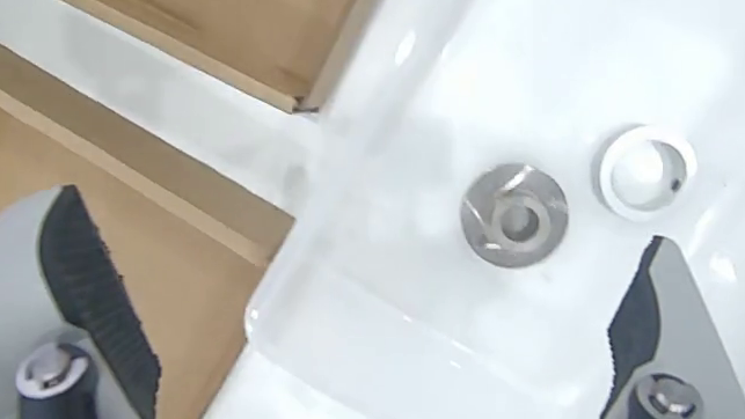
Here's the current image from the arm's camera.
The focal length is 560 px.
Prompt: open gripper how much for the small metal flanged bushing @ (516, 214)? Report lengths in cm. Return JSON.
Response: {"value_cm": 5.5}

